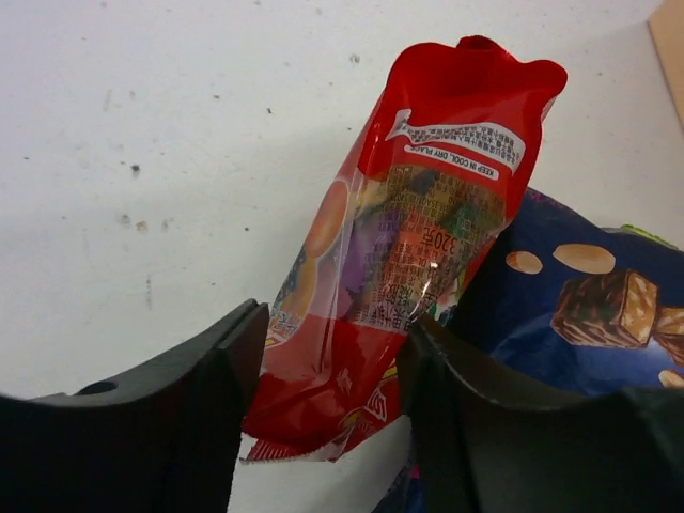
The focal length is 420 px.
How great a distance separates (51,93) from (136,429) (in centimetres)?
29.3

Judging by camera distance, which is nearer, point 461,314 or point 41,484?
point 41,484

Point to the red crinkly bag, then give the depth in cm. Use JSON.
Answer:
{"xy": [416, 214], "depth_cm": 12.5}

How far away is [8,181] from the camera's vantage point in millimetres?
252

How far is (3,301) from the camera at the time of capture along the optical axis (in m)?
0.235

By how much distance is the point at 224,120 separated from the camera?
270 millimetres

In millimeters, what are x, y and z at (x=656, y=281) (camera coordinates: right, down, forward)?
(141, 10, 189)

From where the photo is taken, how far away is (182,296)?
9.52 inches

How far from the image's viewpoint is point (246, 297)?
0.244 meters

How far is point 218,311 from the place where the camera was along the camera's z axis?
241mm

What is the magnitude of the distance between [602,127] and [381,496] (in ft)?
0.913

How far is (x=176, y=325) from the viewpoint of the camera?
0.238m

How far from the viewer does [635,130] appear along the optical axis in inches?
11.32

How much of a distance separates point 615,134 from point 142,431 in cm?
33.1

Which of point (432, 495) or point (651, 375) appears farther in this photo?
point (651, 375)

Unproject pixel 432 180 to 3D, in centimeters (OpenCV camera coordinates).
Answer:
(2.5, -2.4, 12.6)

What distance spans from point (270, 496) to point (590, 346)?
176mm

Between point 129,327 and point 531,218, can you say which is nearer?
point 531,218
